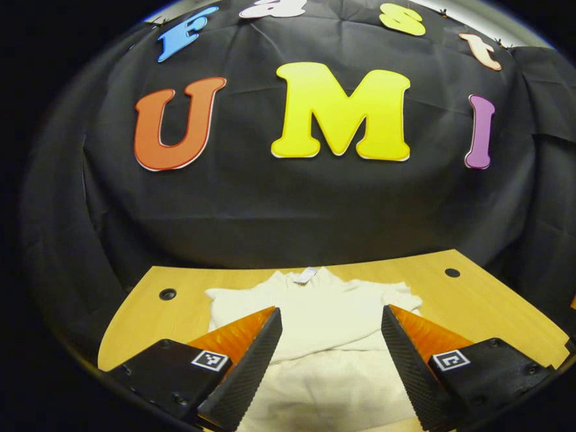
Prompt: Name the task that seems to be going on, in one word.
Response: Folding

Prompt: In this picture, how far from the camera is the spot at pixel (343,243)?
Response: Approximately 55.6 cm.

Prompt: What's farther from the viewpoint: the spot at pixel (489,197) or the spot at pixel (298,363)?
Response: The spot at pixel (489,197).

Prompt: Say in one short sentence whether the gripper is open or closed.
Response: The gripper is open.

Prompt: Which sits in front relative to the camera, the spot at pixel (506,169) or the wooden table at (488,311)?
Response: The wooden table at (488,311).

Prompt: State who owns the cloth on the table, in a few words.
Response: Can't tell from the photo.

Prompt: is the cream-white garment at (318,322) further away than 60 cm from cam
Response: No.

